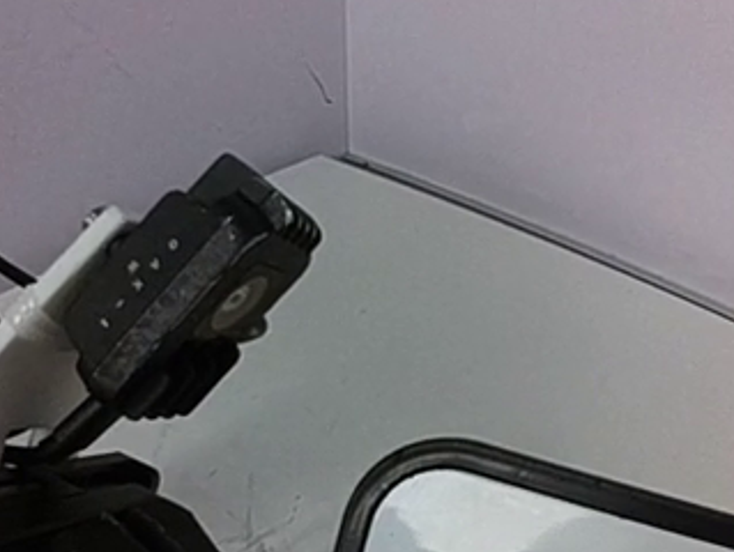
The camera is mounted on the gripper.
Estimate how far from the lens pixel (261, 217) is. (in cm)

14.9

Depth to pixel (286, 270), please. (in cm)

16.3

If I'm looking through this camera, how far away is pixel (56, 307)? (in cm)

14.9

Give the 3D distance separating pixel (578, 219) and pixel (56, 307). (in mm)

572

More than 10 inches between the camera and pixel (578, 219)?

Yep

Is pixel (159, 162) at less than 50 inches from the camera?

Yep

